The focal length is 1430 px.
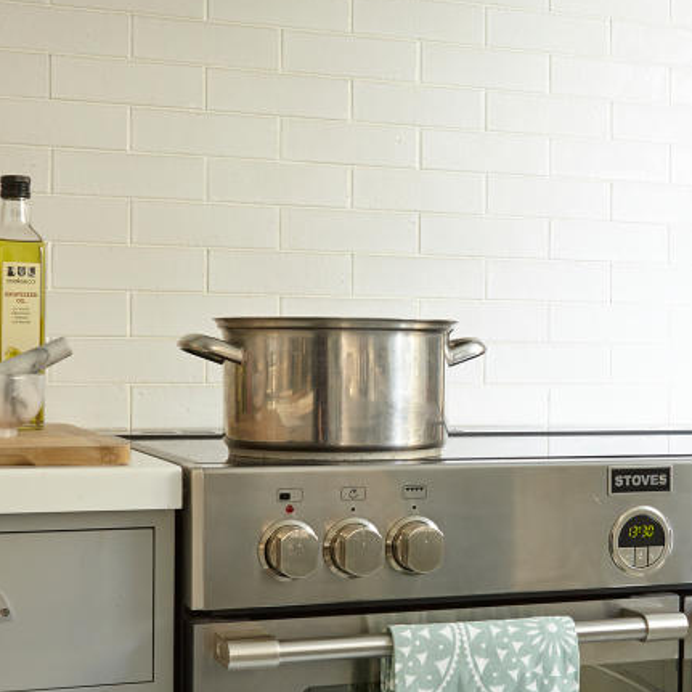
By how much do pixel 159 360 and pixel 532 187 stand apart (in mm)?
695

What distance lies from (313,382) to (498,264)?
828 mm

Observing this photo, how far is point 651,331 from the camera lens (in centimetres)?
248

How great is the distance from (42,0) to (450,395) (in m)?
0.87

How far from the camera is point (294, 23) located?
2306 mm

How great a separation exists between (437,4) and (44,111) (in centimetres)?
67

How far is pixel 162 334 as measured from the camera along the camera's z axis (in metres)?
2.24

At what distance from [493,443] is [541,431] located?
36 cm

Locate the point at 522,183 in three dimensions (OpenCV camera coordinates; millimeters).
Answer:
(300, -275, 2418)

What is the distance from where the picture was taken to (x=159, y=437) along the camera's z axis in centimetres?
208

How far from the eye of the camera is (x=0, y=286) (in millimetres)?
1874

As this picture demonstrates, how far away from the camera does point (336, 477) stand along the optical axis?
1568 millimetres

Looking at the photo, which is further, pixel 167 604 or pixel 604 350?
pixel 604 350

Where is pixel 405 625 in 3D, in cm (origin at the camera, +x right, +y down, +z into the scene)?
(7, 31, 159)

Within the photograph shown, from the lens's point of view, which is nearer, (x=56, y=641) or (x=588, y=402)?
(x=56, y=641)

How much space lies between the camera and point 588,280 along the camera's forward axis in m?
2.45

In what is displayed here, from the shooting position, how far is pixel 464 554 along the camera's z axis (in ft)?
5.28

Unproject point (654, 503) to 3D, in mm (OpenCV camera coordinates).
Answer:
(368, 188, 1685)

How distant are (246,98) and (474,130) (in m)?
0.39

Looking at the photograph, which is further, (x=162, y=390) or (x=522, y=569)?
(x=162, y=390)

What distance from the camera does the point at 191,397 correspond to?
224cm
